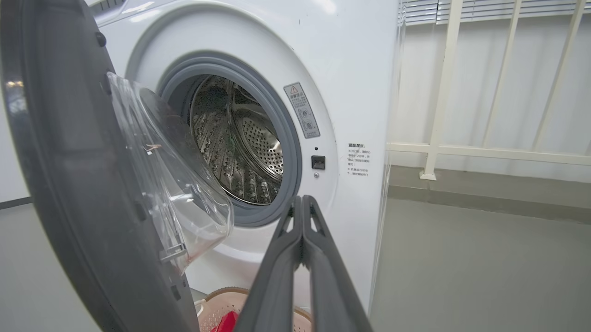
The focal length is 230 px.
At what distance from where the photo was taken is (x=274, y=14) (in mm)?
277

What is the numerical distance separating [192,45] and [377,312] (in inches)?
27.76

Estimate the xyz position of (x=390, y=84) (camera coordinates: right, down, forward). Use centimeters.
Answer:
(11.3, -9.4, 26.0)

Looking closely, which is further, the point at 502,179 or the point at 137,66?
the point at 502,179

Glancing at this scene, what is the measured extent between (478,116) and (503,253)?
1.827 feet

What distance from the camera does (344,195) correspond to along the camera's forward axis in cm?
33.4

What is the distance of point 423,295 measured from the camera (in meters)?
0.604

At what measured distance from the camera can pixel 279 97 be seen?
0.335 metres

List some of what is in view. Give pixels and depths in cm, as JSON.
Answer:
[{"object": "pale railing", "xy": [445, 83], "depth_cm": 87.2}]

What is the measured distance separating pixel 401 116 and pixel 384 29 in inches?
35.30

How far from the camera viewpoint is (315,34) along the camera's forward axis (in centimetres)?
26.8

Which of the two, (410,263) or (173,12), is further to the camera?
(410,263)

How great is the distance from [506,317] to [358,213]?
552mm

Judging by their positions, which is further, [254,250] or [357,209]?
[254,250]

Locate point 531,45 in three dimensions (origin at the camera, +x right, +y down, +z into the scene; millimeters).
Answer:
(889, -451, 792)

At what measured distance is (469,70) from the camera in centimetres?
89.6

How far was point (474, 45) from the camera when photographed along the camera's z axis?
859 mm

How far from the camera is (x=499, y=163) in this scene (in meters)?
1.043
